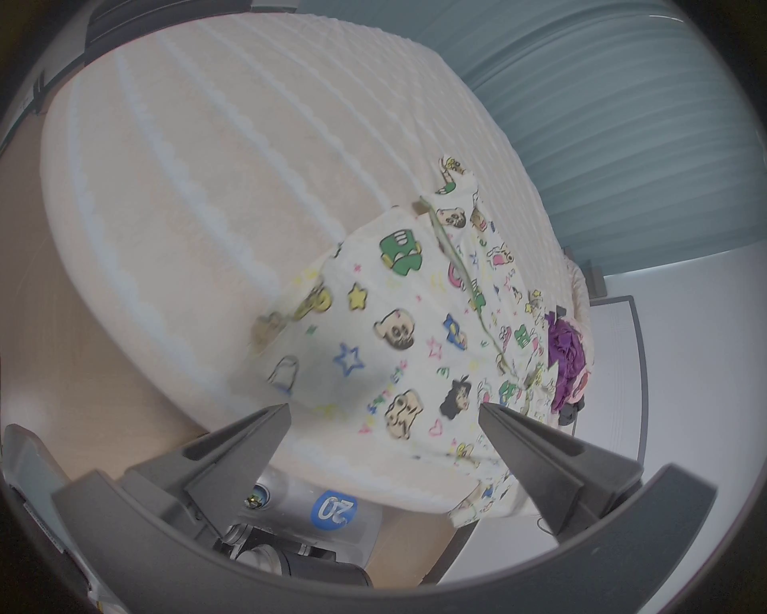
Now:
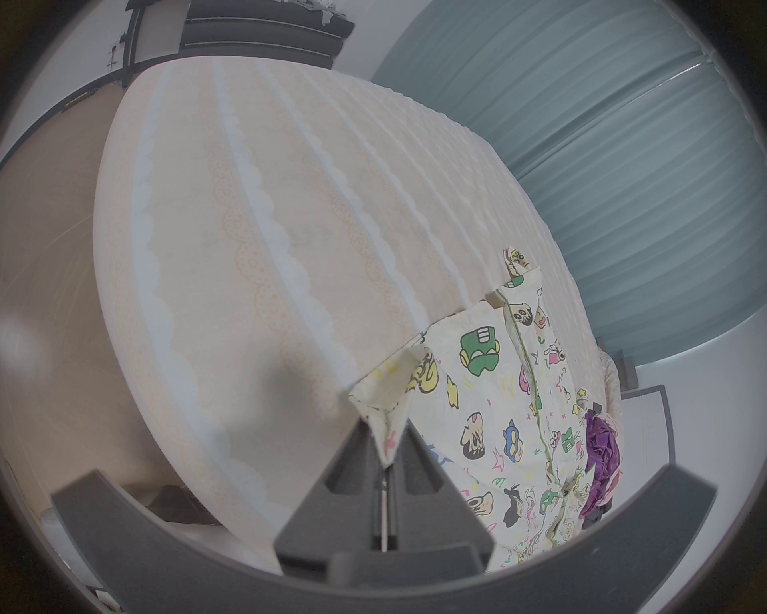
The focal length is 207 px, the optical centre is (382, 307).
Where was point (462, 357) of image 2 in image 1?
[385, 260]
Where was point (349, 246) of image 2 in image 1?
[259, 182]
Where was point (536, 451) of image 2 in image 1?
[483, 343]
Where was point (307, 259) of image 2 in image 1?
[223, 203]
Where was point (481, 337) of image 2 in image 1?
[399, 240]
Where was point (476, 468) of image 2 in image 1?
[405, 356]
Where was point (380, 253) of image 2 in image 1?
[289, 181]
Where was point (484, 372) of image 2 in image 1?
[411, 272]
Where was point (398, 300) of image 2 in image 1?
[311, 218]
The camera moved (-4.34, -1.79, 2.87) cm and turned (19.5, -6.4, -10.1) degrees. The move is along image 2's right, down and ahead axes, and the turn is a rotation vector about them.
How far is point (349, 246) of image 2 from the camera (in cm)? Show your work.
Same point in image 1: (259, 182)
Lens distortion: too large to triangulate
Depth ≈ 14.5 cm
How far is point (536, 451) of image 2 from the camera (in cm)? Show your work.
Same point in image 1: (483, 343)
Lens distortion: too large to triangulate
Depth ≈ 18.5 cm
